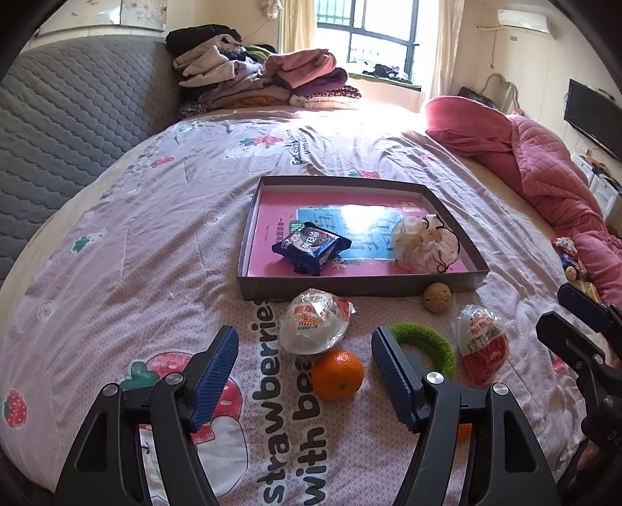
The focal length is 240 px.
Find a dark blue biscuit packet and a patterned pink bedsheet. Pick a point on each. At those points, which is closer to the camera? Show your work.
Dark blue biscuit packet: pixel (311, 246), depth ≈ 25.8 cm
Patterned pink bedsheet: pixel (139, 289), depth ≈ 23.1 cm
Compare the depths: 23.1 < 25.8
Closer to the camera: patterned pink bedsheet
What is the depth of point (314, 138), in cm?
58.0
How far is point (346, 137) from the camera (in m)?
0.609
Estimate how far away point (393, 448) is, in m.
0.141
